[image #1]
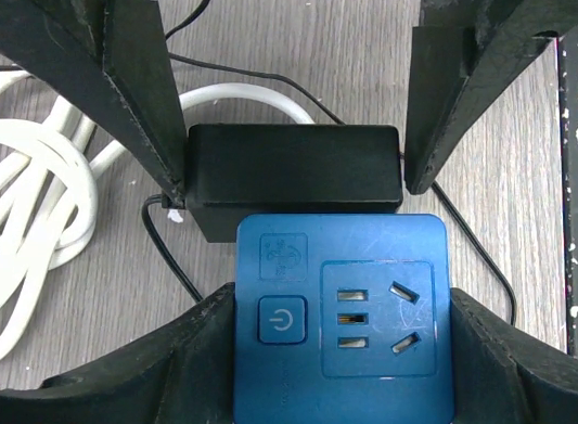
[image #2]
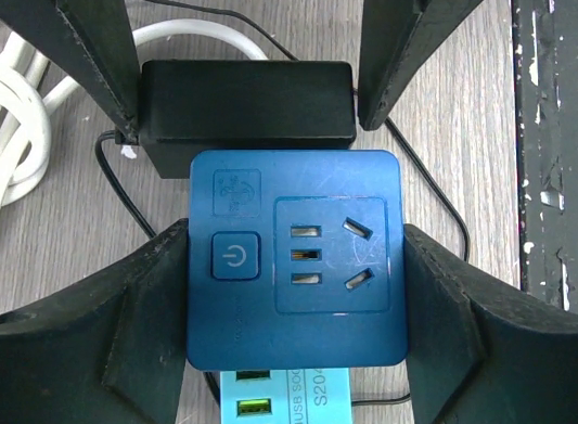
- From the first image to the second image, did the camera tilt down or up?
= down
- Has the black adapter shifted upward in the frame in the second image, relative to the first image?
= yes
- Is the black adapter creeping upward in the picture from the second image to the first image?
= no
